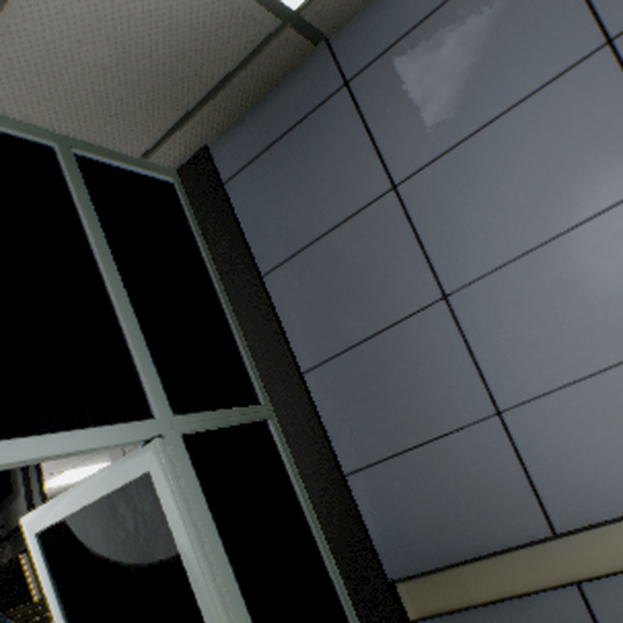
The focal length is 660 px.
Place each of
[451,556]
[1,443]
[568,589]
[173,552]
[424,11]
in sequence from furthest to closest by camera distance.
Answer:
[424,11], [451,556], [568,589], [173,552], [1,443]

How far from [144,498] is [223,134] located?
5.74 ft

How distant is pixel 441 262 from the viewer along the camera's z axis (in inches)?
105

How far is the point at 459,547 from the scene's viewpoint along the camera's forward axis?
2549mm

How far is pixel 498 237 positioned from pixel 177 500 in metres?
1.50

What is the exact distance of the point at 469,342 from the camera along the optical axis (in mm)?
2588

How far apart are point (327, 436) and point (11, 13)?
191 centimetres

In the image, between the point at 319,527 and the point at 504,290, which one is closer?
the point at 504,290

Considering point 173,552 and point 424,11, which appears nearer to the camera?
point 173,552

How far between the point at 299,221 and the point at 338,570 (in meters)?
1.54

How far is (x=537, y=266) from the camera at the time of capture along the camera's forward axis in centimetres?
249

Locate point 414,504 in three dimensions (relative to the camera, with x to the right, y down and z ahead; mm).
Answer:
(412, 805, 2650)

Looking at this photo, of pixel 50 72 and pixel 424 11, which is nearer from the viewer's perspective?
pixel 50 72

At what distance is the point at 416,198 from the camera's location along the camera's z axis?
8.95 feet

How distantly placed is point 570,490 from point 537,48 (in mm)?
1539

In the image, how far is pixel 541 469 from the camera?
2.43 metres

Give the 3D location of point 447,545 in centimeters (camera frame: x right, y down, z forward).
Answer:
(54, 95, 257)

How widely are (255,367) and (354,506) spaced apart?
0.78 metres

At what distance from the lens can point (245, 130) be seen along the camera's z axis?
124 inches

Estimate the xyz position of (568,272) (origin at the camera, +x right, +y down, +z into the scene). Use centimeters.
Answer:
(87, -11, 244)

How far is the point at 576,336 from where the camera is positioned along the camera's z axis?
241 centimetres

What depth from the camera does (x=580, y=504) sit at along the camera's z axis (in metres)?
2.36

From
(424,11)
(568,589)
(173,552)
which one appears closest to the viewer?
(173,552)
